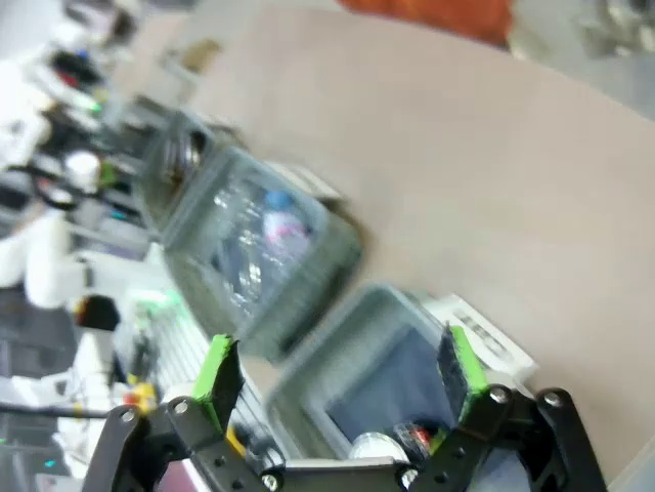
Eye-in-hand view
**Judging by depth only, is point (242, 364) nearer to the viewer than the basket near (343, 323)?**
no

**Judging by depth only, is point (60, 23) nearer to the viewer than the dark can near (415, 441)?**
no

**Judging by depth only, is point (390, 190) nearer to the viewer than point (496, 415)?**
no

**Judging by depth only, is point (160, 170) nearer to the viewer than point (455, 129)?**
no

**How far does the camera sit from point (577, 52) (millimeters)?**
1086 mm

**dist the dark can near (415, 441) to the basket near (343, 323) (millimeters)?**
148 mm

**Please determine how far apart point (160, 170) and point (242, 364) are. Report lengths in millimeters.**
552 mm

